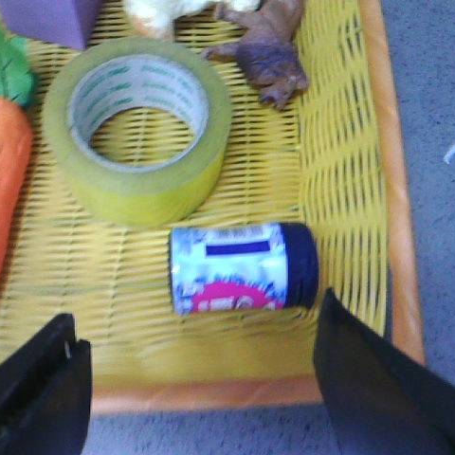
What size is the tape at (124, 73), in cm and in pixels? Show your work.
True size ≈ 12.0 cm
Opposite edges: (117, 222), (150, 39)
Size in pixels = √((150 − 117)² + (222 − 39)²) = 186 px
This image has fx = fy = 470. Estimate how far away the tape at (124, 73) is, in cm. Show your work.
Depth = focal length × true size / size in pixels = 470 × 12.0 / 186 = 30.3 cm
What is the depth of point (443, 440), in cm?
6.2
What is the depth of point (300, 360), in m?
0.234
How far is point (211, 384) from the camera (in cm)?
21.3
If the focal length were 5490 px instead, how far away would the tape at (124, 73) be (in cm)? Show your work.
Depth = focal length × true size / size in pixels = 5490 × 12.0 / 186 = 354.2 cm
